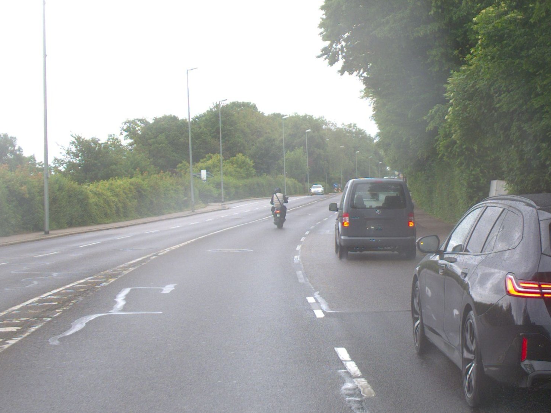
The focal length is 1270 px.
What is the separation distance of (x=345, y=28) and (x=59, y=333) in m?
36.3

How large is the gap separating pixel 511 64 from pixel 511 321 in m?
18.7

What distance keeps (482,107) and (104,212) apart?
127ft

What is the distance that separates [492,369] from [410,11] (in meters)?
38.8

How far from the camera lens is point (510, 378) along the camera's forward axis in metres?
7.68

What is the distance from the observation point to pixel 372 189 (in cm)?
2758

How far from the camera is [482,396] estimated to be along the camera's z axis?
7700mm

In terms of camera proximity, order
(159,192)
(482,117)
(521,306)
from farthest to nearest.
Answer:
1. (159,192)
2. (482,117)
3. (521,306)

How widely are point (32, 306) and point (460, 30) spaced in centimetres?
3135

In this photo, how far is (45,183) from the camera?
180ft

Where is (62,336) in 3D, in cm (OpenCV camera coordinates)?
(-223, 136, 1340)

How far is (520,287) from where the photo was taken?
753 cm

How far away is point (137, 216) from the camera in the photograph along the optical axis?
69.5 m

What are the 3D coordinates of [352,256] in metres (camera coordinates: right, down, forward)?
(1.68, 1.09, 27.87)

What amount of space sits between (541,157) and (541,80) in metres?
2.88

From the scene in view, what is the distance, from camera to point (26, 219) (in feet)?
167

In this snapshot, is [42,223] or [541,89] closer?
[541,89]

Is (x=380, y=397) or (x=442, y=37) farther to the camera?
(x=442, y=37)

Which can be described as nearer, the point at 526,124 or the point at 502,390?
the point at 502,390

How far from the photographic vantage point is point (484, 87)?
29.2 m

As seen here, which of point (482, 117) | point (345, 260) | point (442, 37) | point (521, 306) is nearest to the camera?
point (521, 306)

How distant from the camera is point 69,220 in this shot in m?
57.3

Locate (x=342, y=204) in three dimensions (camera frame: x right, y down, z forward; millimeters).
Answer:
(1599, -55, 30270)
